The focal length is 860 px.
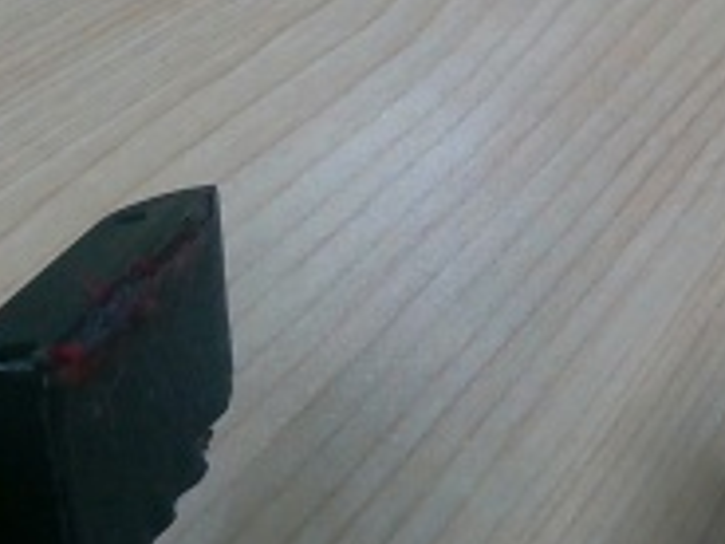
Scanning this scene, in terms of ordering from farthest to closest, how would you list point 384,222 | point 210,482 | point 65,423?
point 384,222 → point 210,482 → point 65,423

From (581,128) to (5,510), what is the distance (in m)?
0.11

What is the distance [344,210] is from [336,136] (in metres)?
0.01

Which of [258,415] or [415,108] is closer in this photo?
[258,415]

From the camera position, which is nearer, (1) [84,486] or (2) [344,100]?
(1) [84,486]

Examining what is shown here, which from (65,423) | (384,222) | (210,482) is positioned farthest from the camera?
(384,222)

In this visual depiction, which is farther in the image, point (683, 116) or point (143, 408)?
point (683, 116)

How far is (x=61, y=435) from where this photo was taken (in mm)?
65

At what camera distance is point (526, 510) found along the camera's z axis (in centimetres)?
11.0

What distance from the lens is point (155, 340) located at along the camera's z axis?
7.8cm

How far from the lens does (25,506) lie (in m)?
0.07

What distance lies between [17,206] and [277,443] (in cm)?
5.7

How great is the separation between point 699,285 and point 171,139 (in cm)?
8.8

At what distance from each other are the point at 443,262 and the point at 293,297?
0.075ft

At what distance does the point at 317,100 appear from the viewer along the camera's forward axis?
149 millimetres

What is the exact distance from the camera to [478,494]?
0.11 meters

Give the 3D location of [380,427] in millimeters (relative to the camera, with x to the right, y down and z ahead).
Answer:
(3, 21, 117)

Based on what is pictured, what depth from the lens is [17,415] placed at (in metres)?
0.07

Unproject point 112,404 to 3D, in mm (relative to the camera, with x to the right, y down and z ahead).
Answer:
(-19, 10, 71)

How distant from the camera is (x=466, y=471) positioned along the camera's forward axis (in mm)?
113

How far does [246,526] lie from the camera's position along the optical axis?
0.365 feet

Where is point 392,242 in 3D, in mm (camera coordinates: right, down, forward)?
(5, -5, 133)
